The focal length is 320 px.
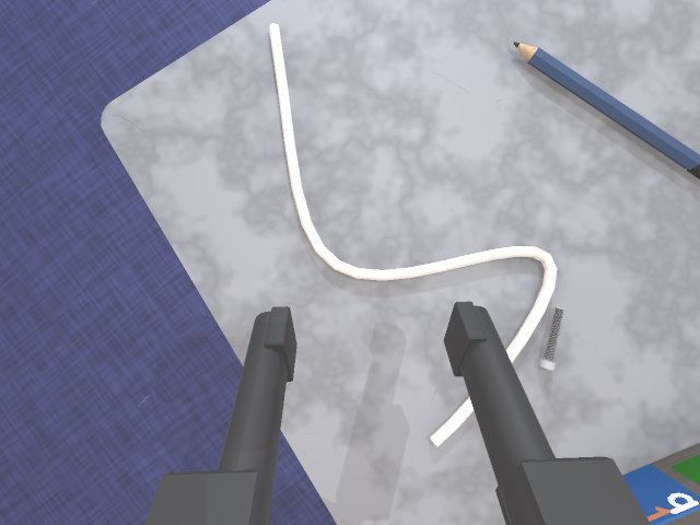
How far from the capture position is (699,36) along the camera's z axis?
18.9 centimetres

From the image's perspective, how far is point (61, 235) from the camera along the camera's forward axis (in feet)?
0.650

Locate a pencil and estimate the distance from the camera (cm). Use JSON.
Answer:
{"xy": [611, 107], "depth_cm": 18.2}

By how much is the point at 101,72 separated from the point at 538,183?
27.6cm

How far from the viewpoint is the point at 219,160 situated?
19.6 centimetres

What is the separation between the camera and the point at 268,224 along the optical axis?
0.194 meters

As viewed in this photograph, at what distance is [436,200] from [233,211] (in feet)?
0.401

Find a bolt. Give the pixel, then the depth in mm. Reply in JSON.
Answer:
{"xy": [552, 341], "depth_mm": 181}

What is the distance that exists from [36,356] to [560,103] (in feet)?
1.149

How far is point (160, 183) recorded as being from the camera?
0.196 m

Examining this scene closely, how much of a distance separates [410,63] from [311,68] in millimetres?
60

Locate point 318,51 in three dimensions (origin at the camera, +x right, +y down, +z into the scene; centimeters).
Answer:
(-1.9, -12.8, 19.6)

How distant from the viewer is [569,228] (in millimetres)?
188

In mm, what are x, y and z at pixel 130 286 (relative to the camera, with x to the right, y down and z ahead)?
(-133, 14, 196)

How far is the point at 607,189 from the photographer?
0.188m

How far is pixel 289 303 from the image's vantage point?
0.192 meters
